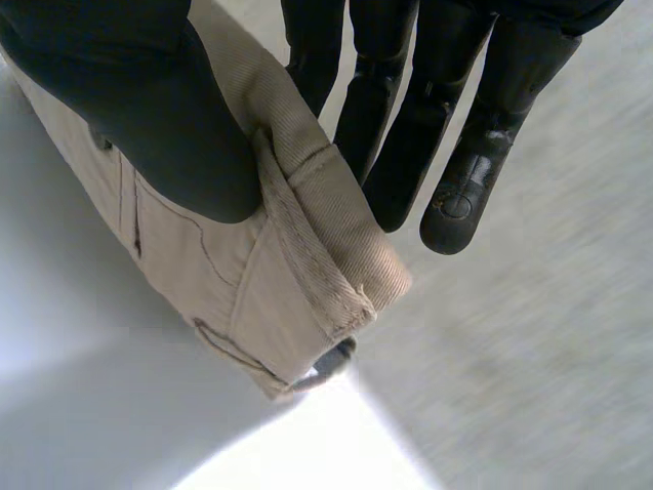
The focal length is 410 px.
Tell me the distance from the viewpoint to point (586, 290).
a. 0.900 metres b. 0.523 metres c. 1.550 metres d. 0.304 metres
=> b
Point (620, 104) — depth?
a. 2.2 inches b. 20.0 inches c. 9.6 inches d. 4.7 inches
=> b
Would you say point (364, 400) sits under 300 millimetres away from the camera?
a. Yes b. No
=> b
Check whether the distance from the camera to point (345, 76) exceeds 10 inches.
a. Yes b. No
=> a
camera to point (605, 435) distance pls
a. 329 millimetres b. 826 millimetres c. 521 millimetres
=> c
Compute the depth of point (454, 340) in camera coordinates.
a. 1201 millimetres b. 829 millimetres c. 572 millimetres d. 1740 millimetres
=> c
